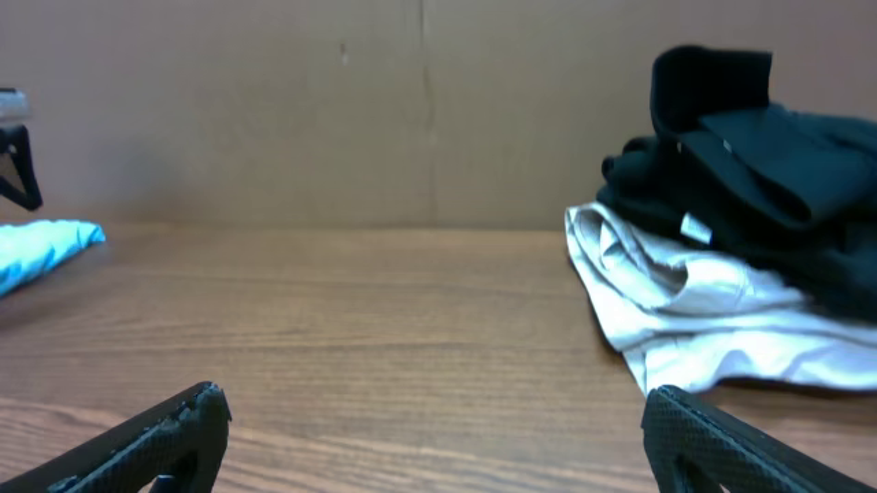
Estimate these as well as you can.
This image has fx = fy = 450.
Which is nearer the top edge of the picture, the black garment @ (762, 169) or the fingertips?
The black garment @ (762, 169).

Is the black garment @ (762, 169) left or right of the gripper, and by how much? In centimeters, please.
Right: 22.5 centimeters.

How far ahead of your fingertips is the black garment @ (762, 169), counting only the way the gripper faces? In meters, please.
0.228 meters.

